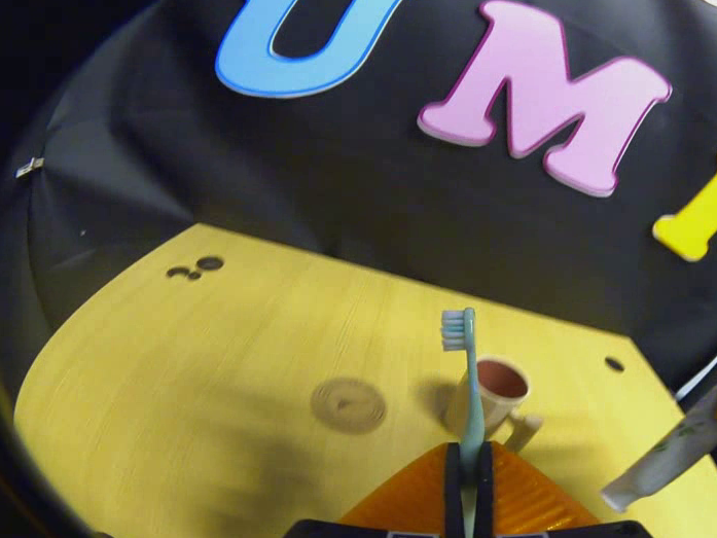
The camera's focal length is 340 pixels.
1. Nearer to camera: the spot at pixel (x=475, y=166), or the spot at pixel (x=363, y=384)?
The spot at pixel (x=363, y=384)
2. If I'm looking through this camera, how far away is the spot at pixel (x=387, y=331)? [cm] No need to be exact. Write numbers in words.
Fifty centimetres
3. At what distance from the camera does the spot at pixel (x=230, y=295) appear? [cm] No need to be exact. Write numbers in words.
Fifty-one centimetres
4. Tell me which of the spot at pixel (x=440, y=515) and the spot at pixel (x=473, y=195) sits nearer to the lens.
The spot at pixel (x=440, y=515)
